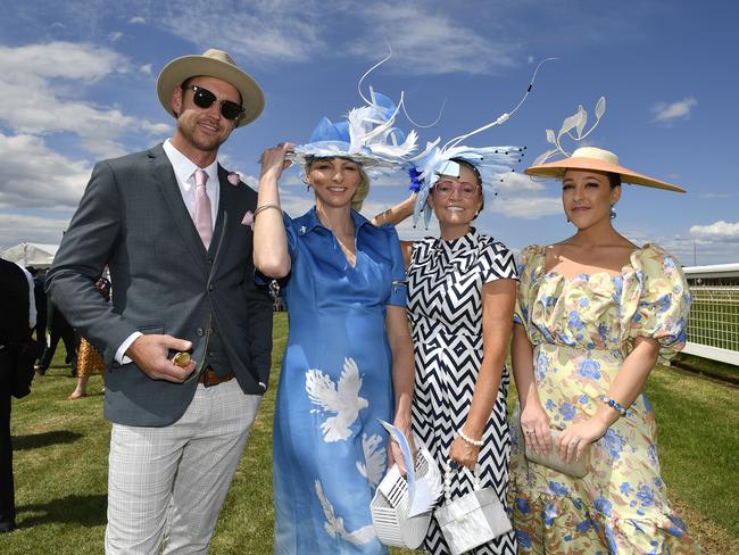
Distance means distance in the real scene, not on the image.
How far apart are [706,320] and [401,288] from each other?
12153 mm

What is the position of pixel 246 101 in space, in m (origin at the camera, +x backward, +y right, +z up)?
(-3.16, -0.67, 0.96)

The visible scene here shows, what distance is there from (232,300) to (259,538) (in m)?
2.74

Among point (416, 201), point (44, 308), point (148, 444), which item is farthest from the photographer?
point (44, 308)

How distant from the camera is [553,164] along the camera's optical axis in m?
3.01

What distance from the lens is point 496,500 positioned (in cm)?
270

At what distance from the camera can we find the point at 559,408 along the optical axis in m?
2.84

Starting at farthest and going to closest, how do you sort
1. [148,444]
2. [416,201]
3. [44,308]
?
[44,308] > [416,201] > [148,444]

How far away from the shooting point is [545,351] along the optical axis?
9.62 feet

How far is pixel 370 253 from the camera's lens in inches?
115

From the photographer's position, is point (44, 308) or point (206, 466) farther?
point (44, 308)

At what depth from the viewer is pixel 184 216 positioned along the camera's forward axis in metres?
2.71

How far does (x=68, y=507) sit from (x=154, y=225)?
4211 millimetres

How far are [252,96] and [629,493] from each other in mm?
2715

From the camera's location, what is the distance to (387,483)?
248 centimetres

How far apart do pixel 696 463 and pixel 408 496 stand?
505cm

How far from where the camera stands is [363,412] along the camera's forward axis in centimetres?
270

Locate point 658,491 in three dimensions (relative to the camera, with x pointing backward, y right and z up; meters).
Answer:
(-2.69, 1.35, -1.00)

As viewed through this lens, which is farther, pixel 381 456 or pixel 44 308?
pixel 44 308

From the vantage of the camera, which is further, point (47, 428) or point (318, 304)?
point (47, 428)

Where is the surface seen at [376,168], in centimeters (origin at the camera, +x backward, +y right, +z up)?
(-303, 4, 57)

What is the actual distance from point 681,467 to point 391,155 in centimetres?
510

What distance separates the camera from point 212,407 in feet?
9.16
